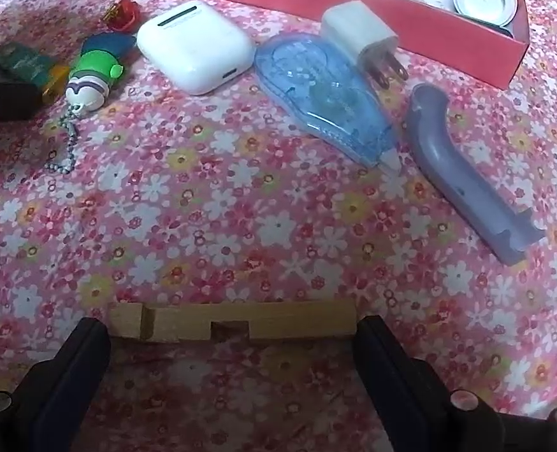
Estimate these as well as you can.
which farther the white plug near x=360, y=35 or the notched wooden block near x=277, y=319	the white plug
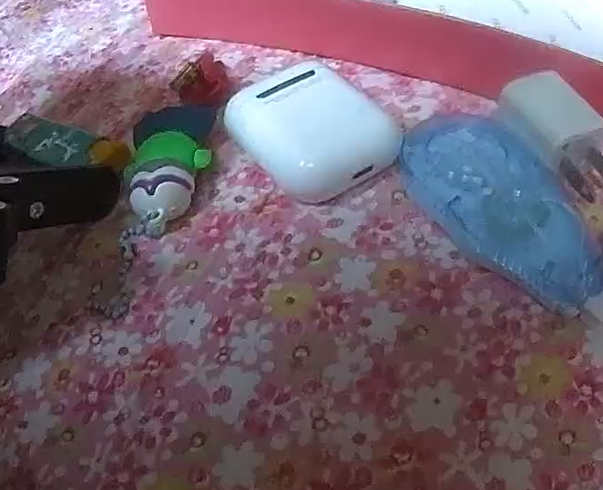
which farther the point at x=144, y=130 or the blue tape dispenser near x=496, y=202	the point at x=144, y=130
